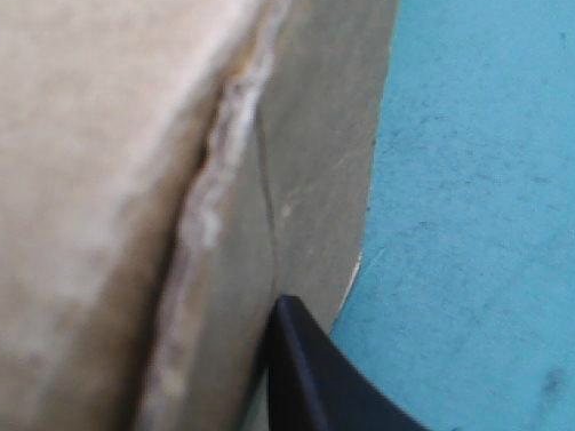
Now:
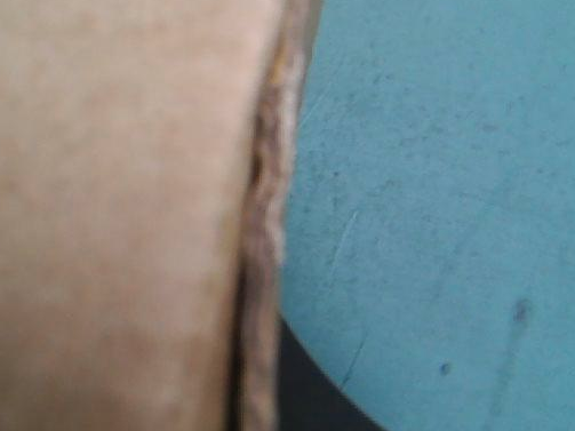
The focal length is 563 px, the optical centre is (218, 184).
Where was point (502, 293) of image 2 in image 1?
[533, 359]
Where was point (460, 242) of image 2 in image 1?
[492, 298]
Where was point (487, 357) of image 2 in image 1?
[506, 427]
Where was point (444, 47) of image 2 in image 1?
[501, 94]
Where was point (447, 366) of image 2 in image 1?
[459, 430]
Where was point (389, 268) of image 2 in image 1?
[409, 312]
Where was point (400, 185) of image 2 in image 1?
[434, 229]
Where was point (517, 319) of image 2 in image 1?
[547, 391]
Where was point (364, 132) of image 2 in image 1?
[403, 170]
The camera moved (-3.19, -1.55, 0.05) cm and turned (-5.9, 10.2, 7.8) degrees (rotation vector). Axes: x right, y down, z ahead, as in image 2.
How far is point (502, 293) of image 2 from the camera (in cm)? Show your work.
Same point in image 1: (533, 359)
Lens distortion: small
With the camera's turn undone = (533, 359) rotated by (5.9, -10.2, -7.8) degrees = (422, 253)
Parallax in x = 422 - 502 = -80 px
Pixels from centre = 422 - 218 = 204 px
Depth = (focal length * move right - pixels from centre * move ahead) / parallax = (563 * (-3.19) - 204 * 0.05) / (-80) = (-1795.97 - 10.2) / (-80) = -1806.17 / (-80) = 22.6 cm
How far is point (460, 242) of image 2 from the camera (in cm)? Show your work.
Same point in image 1: (492, 298)
Lens distortion: small
With the camera's turn undone = (492, 298) rotated by (5.9, -10.2, -7.8) degrees = (382, 205)
Parallax in x = 382 - 460 = -78 px
Pixels from centre = 382 - 218 = 164 px
Depth = (focal length * move right - pixels from centre * move ahead) / parallax = (563 * (-3.19) - 164 * 0.05) / (-78) = (-1795.97 - 8.2) / (-78) = -1804.17 / (-78) = 23.1 cm
